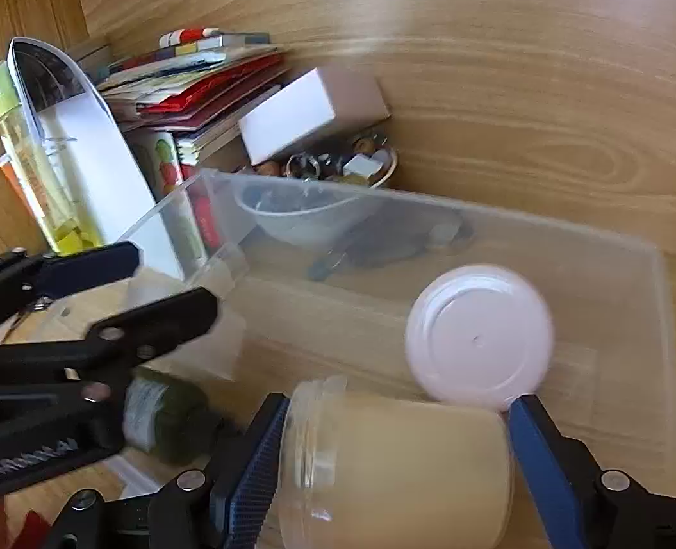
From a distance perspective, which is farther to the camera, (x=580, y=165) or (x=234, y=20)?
(x=234, y=20)

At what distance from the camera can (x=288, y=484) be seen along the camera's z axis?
96 millimetres

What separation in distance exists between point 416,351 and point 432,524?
0.241 feet

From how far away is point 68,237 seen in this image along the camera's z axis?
0.297m

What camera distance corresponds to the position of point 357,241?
215mm

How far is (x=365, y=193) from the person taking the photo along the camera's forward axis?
0.188m

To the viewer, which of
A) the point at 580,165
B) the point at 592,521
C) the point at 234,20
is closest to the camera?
the point at 592,521

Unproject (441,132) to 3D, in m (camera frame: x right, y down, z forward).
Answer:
(0.070, -0.100, 0.259)

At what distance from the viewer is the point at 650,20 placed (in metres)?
0.139

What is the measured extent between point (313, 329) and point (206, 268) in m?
0.089

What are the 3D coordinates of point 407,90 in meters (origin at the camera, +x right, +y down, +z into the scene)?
(0.044, -0.128, 0.251)

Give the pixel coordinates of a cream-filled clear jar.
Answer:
(399,480)

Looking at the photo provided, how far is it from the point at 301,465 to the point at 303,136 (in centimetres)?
18.4

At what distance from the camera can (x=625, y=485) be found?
57 millimetres

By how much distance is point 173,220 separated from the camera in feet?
0.733

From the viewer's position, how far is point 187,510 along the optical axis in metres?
0.063

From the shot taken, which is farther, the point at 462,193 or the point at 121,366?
the point at 462,193

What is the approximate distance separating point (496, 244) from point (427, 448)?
101 millimetres
